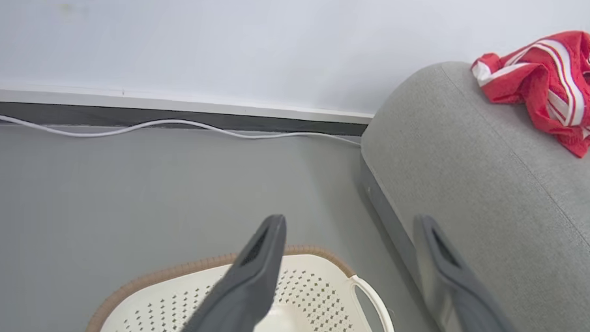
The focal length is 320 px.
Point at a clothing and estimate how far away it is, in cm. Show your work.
Location: (557, 75)
Opposite edges: (555, 136), (556, 33)
Size in pixels = √((556 − 555)² + (136 − 33)²) = 103 px
Actual size ≈ 12.1 cm
Depth = focal length × actual size / size in pixels = 320 × 12.1 / 103 = 37.6 cm
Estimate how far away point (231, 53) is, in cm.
48.7
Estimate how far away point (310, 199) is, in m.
0.581
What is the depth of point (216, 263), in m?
0.311
